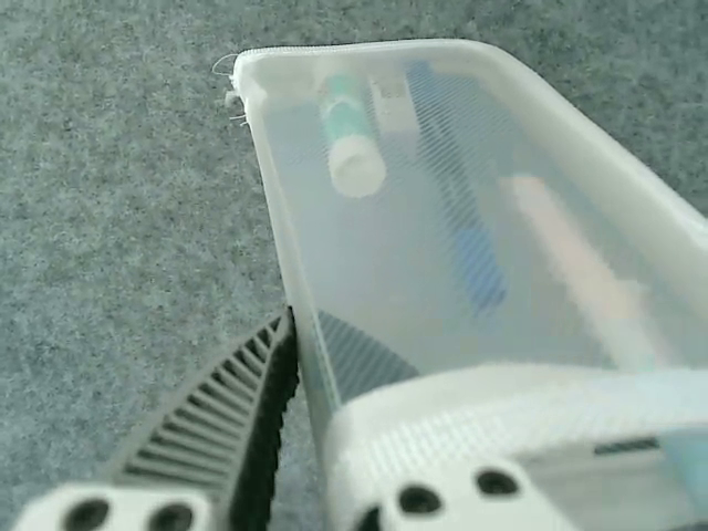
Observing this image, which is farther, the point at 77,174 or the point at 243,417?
the point at 77,174

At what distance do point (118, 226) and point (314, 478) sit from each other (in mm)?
153

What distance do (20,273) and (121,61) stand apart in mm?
115

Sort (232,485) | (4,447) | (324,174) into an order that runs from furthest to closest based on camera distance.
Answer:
(4,447) → (324,174) → (232,485)

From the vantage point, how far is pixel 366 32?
257 millimetres

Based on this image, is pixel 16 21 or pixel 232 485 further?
pixel 16 21

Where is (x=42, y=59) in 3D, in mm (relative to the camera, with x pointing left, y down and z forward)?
(156, -105, 251)

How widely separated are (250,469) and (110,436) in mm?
190

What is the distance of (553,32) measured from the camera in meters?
0.262

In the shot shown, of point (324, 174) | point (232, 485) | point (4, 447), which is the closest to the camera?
point (232, 485)

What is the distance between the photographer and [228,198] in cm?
24.4

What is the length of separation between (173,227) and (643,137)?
0.796 feet

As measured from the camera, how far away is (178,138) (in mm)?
245

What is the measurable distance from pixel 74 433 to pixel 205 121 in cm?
16.2

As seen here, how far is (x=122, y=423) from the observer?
0.238m

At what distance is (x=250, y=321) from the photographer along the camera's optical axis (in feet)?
0.788

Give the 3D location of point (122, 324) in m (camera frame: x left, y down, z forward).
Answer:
(0.111, 0.027, 0.241)

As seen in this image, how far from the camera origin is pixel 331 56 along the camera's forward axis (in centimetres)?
22.6

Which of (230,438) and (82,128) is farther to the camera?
(82,128)

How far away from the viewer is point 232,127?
24.6 cm

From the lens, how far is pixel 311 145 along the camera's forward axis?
20.2 centimetres

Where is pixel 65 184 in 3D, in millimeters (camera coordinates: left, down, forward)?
(140, -41, 245)

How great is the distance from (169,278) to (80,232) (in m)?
0.049
